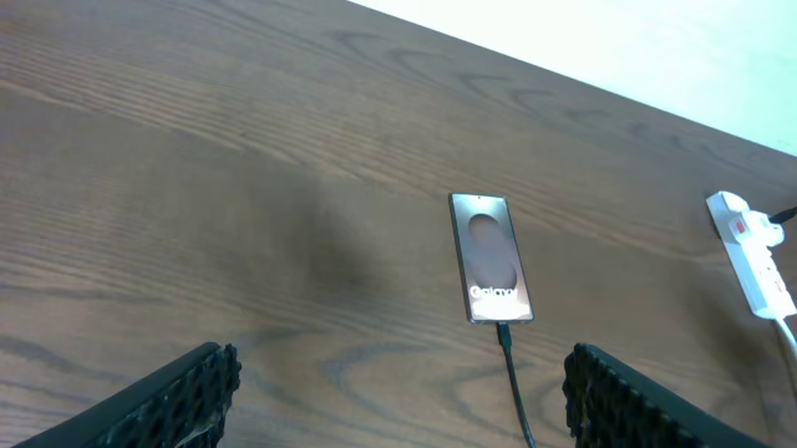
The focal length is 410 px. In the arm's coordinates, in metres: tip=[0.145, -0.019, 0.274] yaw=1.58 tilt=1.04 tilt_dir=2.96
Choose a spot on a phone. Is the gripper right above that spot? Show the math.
Phone: pixel (488, 255)
Spot straight below the gripper: (293, 443)
Gap right in the picture: about 0.196 m
Gap up in the picture: about 0.198 m
Picture right, in the arm's axes = (cos(yaw), sin(yaw)) = (cos(1.58), sin(1.58)) = (-0.009, 1.000)
Picture up, in the arm's axes = (-sin(yaw), cos(yaw)) = (-1.000, -0.009)
Move = gap right * picture right + gap up * picture up = 0.196 * (-0.009, 1.000) + 0.198 * (-1.000, -0.009) = (-0.200, 0.194) m
Target = tip + move = (0.145, -0.019) + (-0.200, 0.194) = (-0.055, 0.175) m
Distance to move = sqrt((-0.200)^2 + 0.194^2) = 0.279 m
Lined up (within 0.02 m)? 0.279 >= 0.02, so no
